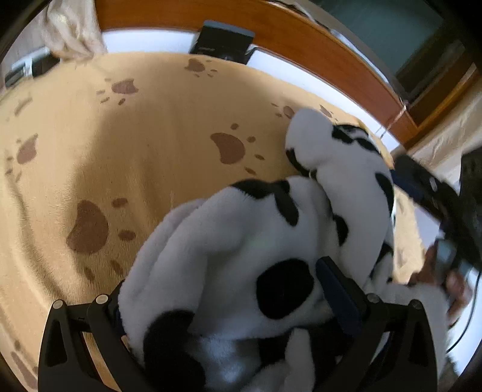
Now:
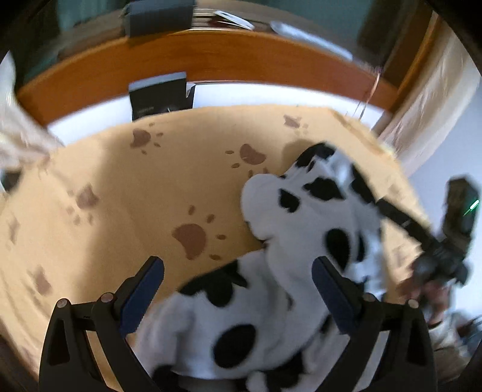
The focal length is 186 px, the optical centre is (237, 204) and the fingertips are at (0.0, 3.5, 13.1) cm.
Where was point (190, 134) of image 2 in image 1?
[242, 81]
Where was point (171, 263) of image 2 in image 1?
[203, 160]
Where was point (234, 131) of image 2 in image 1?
[280, 95]
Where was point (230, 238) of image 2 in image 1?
[268, 161]
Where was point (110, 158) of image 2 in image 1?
[162, 68]
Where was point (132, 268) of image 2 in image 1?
[154, 152]
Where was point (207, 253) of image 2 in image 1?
[242, 164]
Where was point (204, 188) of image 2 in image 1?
[249, 117]
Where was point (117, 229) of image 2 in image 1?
[150, 114]
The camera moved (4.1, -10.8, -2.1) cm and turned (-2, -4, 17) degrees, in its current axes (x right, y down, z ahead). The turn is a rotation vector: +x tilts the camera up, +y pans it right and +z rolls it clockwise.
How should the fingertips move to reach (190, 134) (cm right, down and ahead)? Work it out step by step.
Same point in image 1: (242, 81)
Lens distortion: too large to triangulate
Depth ~ 29.3 cm
Right of the camera ~ -7.9 cm
Down from the camera ~ -11.8 cm
From the fingertips = (right, down, depth) - fingertips = (-7.9, -11.8, 29.3) - (0.0, 3.5, 13.1) = (-7.9, -15.3, 16.2) cm
Between the fingers? no
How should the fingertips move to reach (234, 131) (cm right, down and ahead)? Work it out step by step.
Same point in image 1: (280, 95)
Lens distortion: too large to triangulate
Depth ~ 31.5 cm
Right of the camera ~ -0.5 cm
Down from the camera ~ -13.0 cm
From the fingertips = (right, down, depth) - fingertips = (-0.5, -13.0, 31.5) - (0.0, 3.5, 13.1) = (-0.5, -16.5, 18.4) cm
Between the fingers? no
